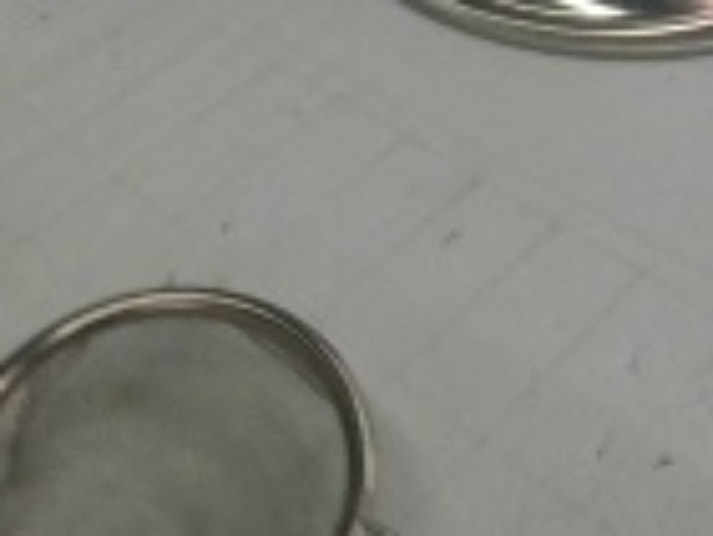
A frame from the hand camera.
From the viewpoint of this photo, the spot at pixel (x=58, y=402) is 0.192 meters away.
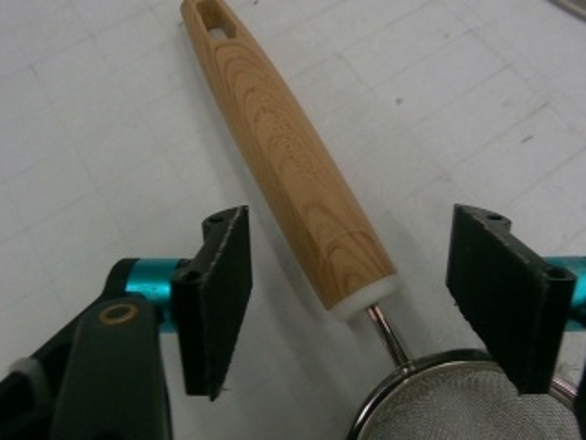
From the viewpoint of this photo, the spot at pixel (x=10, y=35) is 0.151 meters away.
